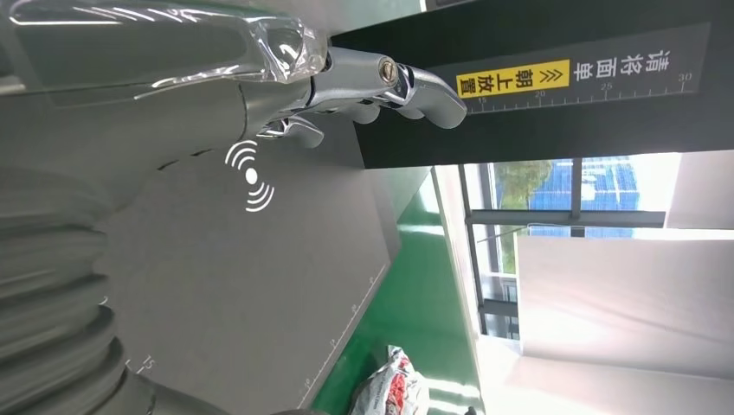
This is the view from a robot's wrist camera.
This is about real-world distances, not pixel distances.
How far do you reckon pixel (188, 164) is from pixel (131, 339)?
The distance is about 8.3 cm.
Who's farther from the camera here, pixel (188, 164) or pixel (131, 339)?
Probably pixel (188, 164).
